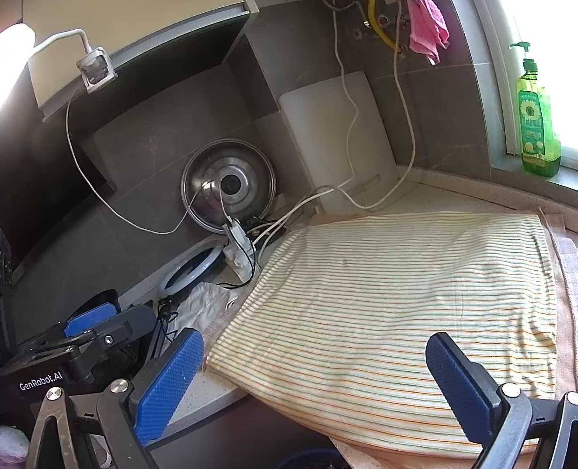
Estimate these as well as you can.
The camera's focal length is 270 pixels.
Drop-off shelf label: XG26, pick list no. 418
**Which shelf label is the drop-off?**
The drop-off shelf label is XG26.

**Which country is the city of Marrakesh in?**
Morocco

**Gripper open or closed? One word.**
Open

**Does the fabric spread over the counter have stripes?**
Yes, it's striped.

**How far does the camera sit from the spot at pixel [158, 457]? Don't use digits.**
Thirty-eight centimetres

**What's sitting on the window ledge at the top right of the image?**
It's a pump bottle of green liquid.

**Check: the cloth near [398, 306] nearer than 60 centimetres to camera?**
Yes

